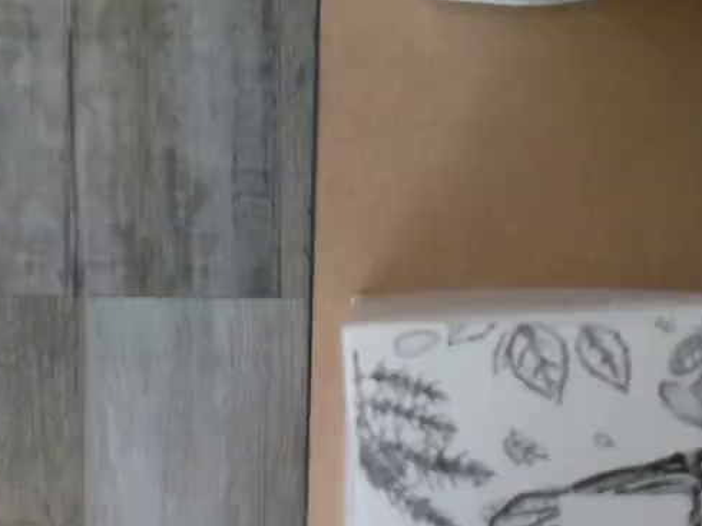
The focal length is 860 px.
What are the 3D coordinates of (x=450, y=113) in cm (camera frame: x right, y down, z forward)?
(3.3, -4.9, 28.8)

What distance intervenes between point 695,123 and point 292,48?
0.163 meters

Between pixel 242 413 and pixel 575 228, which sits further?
pixel 242 413

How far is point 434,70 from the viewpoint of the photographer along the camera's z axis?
0.947ft

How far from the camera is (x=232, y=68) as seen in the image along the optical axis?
0.364m

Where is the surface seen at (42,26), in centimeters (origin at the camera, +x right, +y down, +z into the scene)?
(-12.9, -9.8, 36.3)

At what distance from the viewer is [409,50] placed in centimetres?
28.9

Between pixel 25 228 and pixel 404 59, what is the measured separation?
7.01 inches

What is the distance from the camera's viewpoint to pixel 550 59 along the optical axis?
0.289 meters

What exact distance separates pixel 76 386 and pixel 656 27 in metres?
0.260

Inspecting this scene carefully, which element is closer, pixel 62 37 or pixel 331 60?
pixel 331 60

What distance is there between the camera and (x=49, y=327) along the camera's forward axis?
0.360 meters

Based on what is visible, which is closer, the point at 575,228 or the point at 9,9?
the point at 575,228

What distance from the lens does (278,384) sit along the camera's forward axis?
1.187 feet

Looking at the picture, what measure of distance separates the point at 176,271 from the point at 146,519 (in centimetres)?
10.5

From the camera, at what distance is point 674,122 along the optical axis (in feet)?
0.948

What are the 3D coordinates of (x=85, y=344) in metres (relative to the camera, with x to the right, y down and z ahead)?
(-0.112, 0.034, 0.360)

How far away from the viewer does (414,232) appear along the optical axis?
288 millimetres

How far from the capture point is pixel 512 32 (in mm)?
289

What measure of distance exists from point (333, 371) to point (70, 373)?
13.4 centimetres

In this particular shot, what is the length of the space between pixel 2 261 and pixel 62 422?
0.072 m
